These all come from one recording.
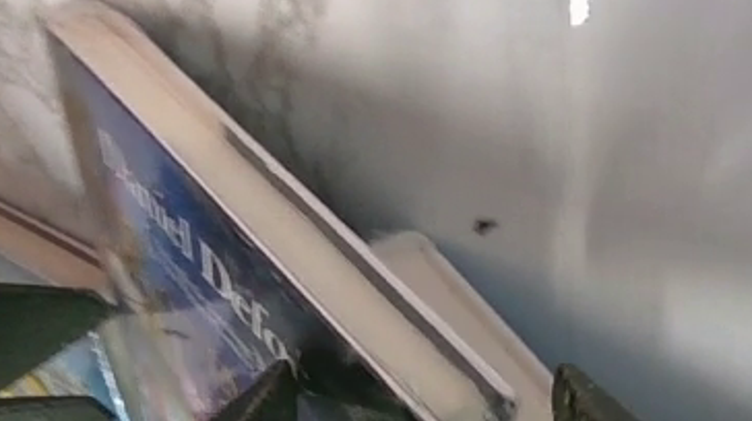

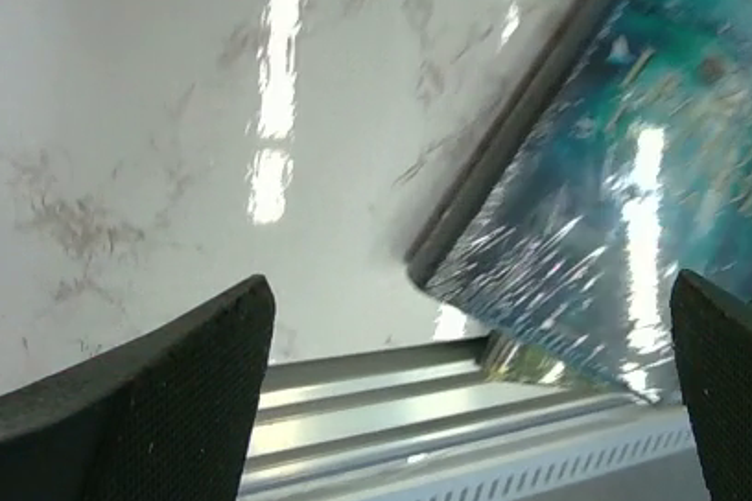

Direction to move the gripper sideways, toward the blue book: right.
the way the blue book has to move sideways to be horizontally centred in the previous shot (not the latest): right.
